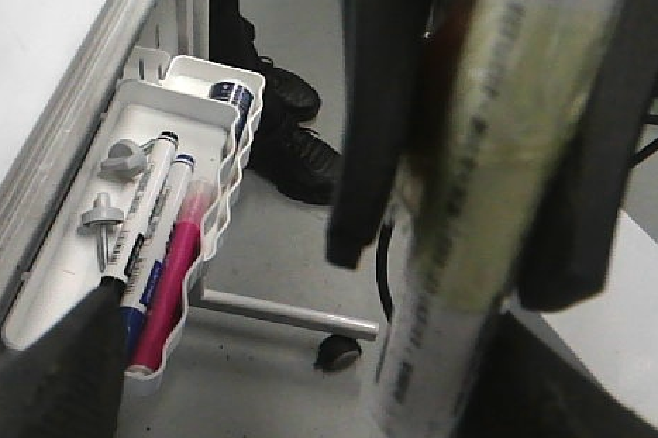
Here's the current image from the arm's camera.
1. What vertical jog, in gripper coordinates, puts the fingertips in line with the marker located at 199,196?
down 116 millimeters
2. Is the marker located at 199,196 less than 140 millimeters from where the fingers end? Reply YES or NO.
NO
